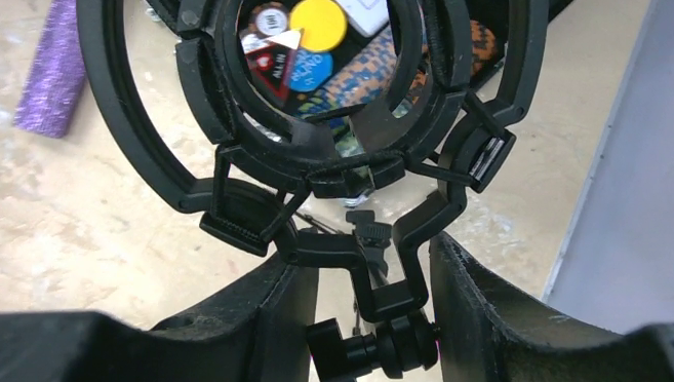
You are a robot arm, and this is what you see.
Of the two, the point at x=649, y=112 and the point at x=97, y=55, which is closest to the camera? point at x=97, y=55
Of the two, the point at x=604, y=157 and the point at x=458, y=194, which is closest to the camera? point at x=458, y=194
Of the two, the point at x=249, y=218 and the point at x=655, y=132, which is closest to the camera? point at x=249, y=218
Checking: how far is the point at x=304, y=3 from my camera right now (centimetres)? 40.2
